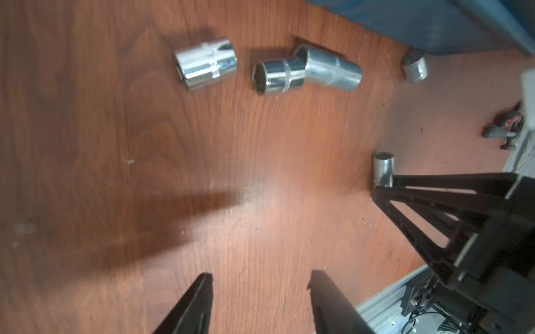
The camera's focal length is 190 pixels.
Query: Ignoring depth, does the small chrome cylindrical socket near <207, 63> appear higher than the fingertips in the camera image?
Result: Yes.
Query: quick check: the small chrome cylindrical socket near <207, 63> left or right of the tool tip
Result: Left for the small chrome cylindrical socket near <207, 63>.
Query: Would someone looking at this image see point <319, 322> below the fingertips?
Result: Yes.
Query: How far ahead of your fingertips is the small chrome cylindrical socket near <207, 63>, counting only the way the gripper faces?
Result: 2.9cm in the pointing direction.
